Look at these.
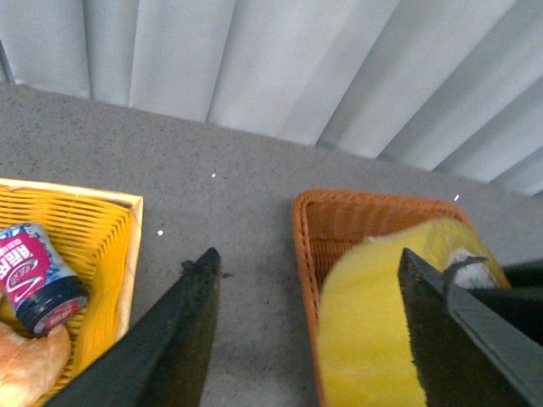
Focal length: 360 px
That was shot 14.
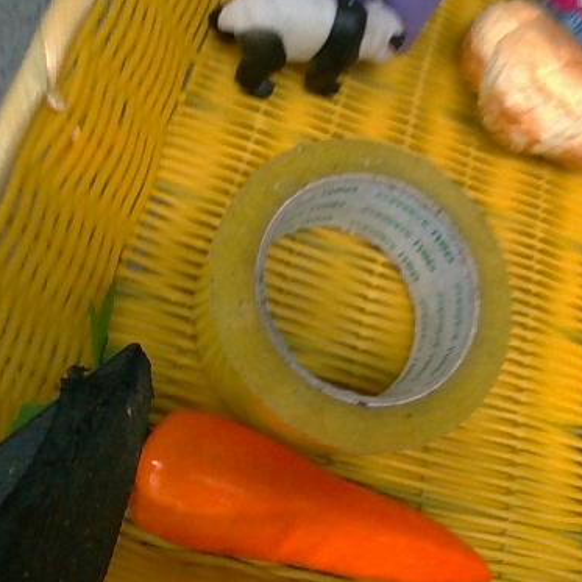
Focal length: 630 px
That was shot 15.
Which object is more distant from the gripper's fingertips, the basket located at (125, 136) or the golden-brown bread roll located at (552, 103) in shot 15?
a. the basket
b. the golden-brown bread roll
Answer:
b
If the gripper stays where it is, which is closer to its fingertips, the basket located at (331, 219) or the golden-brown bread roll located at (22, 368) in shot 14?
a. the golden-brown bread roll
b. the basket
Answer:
a
